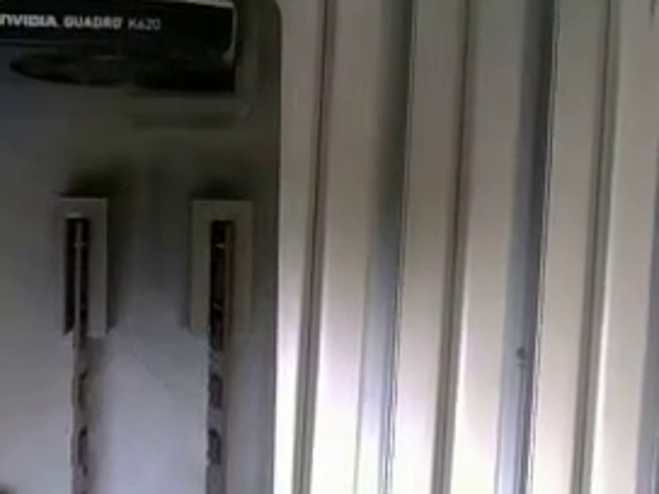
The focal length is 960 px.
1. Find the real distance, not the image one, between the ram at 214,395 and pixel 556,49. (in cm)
About 13.5 cm
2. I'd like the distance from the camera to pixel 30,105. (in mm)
About 250 mm
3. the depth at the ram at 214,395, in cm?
About 25.1 cm
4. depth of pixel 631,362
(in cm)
About 28.4 cm
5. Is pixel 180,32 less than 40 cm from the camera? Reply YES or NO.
YES
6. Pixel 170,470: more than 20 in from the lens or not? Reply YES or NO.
NO
